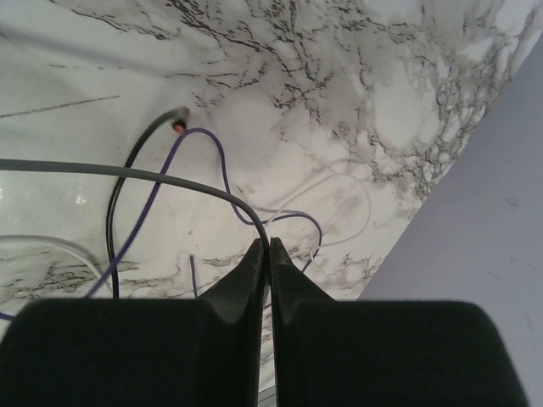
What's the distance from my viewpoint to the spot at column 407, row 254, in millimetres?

452 millimetres.

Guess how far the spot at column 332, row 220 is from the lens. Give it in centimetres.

26.1 centimetres.

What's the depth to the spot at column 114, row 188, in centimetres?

13.6 centimetres.

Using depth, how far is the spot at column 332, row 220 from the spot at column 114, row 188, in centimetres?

16.8 centimetres.

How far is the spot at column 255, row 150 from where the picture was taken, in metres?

0.171 metres.

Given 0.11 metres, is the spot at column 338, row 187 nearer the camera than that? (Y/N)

N.

